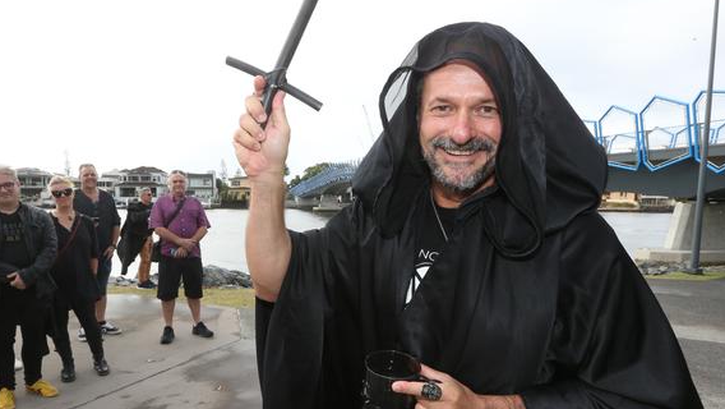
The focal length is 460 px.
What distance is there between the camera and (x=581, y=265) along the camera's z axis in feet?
5.19

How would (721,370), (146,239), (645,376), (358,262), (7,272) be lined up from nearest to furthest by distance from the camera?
1. (645,376)
2. (358,262)
3. (7,272)
4. (721,370)
5. (146,239)

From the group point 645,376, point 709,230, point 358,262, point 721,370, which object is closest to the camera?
point 645,376

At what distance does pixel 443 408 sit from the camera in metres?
1.34

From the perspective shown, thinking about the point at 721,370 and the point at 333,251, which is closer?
the point at 333,251

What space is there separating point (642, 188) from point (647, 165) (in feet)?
4.20

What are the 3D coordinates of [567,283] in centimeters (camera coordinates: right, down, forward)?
(69, 26, 157)

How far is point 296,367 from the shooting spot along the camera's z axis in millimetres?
1670

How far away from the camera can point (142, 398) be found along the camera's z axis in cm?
415

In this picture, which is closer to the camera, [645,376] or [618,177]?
[645,376]

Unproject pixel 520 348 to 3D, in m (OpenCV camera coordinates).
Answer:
(0.51, 0.47, 1.53)

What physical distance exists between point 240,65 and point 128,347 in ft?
16.8

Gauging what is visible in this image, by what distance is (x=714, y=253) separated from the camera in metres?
17.1

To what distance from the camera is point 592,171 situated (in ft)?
5.42

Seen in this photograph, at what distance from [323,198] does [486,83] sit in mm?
69934

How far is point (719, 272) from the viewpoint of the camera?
1313 centimetres

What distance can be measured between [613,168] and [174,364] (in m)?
19.0

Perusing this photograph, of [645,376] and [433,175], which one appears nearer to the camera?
[645,376]

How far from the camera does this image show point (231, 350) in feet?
17.6

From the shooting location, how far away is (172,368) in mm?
4823

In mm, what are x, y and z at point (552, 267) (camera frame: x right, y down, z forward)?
(642, 214, 1581)

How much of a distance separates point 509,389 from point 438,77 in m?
1.15

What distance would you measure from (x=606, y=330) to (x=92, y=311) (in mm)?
4814
